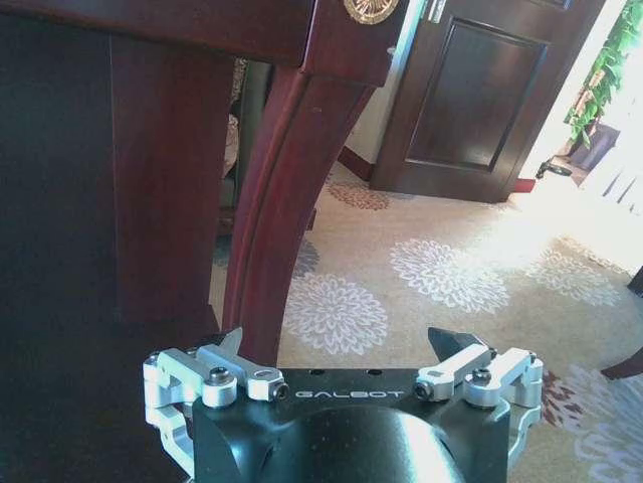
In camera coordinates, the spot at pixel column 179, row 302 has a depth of 82.6 cm.
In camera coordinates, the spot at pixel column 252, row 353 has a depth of 50.0 cm.
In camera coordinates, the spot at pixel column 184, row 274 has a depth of 79.4 cm.
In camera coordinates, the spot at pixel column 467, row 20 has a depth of 165.1 cm.
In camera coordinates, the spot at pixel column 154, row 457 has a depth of 59.8 cm.
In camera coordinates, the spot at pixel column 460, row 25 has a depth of 165.5 cm.
